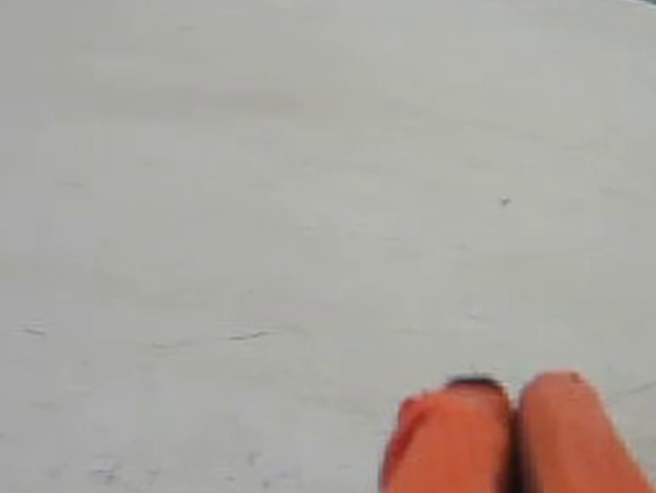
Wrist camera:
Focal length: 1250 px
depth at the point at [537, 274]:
17.9 inches
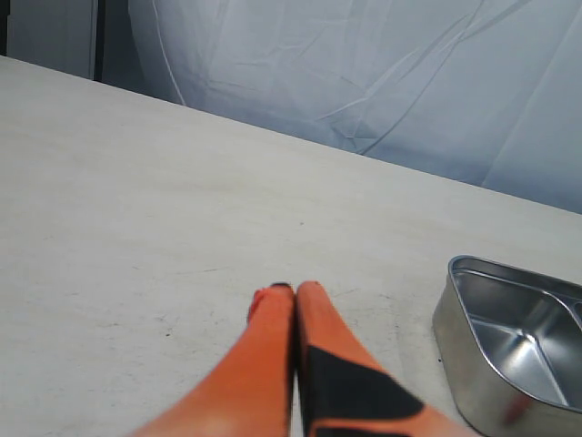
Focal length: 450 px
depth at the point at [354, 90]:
28.5 inches
